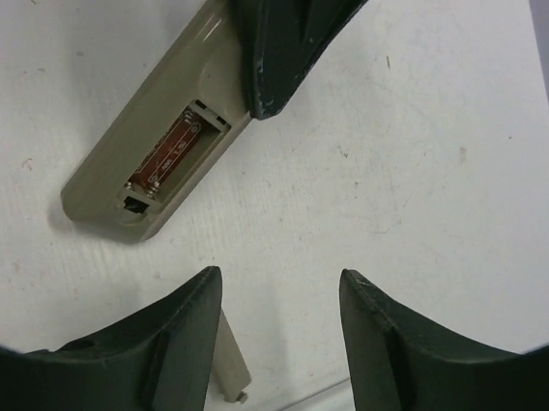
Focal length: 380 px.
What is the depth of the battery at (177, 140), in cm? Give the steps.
True span: about 4.1 cm
Opposite edges: (142, 186), (198, 115)
Span in pixels = sqrt((198 - 142)^2 + (186 - 115)^2) = 90 px
Distance from the camera = focal length * true span / span in pixels = 380 * 4.1 / 90 = 17.3 cm
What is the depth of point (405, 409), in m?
0.071
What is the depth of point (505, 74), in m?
0.478
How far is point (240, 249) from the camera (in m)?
0.235
